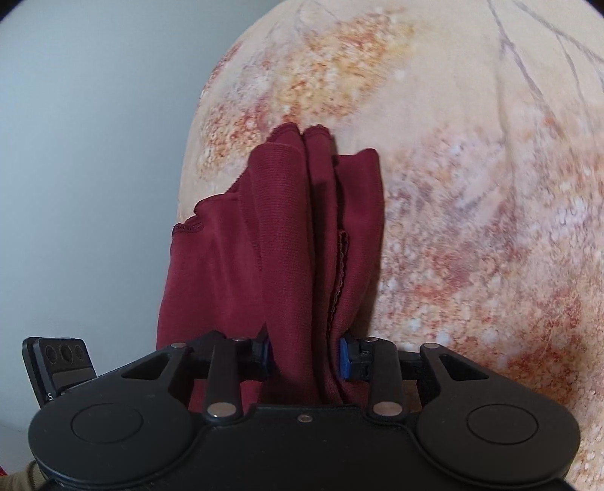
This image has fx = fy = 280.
The distance separating the floral cover at (472, 227) and the garment at (283, 246) is roughly 8.1 cm.
The floral cover at (472, 227) appears at a camera distance of 10.7 cm.
Seen from the camera, the plain wall at (94, 151) lies at a depth of 57.5 cm.
